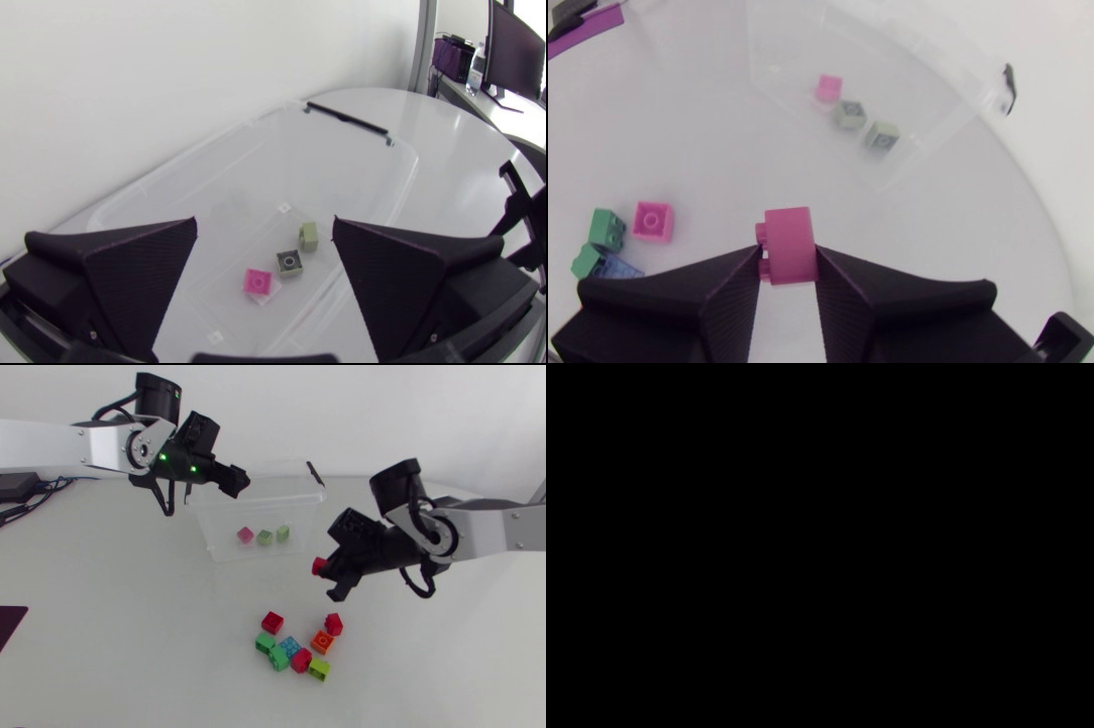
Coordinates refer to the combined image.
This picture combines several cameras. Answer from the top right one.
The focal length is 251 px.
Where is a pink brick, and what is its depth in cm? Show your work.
Pixel: (791, 235)
Edge pixels: (783, 209), (789, 282)
Size in the image = √((789 - 783)² + (282 - 209)²) = 73 px
Real size ≈ 3.2 cm
Distance = focal length · real size / size in the image = 251 · 3.2 / 73 = 11.0 cm
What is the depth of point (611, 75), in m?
0.298
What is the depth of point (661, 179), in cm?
23.0
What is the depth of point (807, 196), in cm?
25.0
